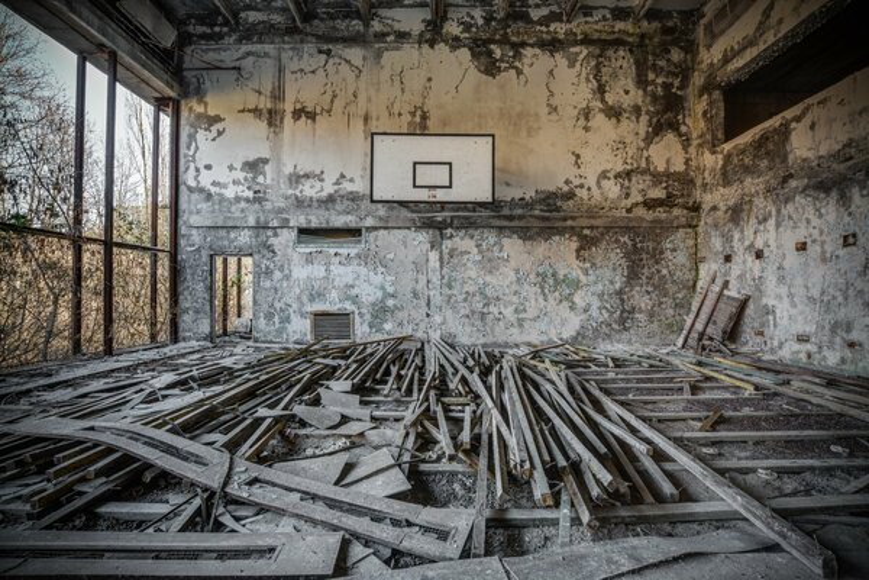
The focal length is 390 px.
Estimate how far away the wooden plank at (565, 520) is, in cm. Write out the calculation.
Endpoints: (565, 486), (563, 546)
Actual span: about 29.4 cm
Span in the image = sqrt((565 - 563)^2 + (546 - 486)^2) = 60 px
Depth = focal length * actual span / span in the image = 390 * 29.4 / 60 = 191.1 cm
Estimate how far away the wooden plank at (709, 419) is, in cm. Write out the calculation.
Endpoints: (699, 431), (721, 409)
Actual span: about 25.6 cm
Span in the image = sqrt((721 - 699)^2 + (431 - 409)^2) = 31 px
Depth = focal length * actual span / span in the image = 390 * 25.6 / 31 = 322.1 cm
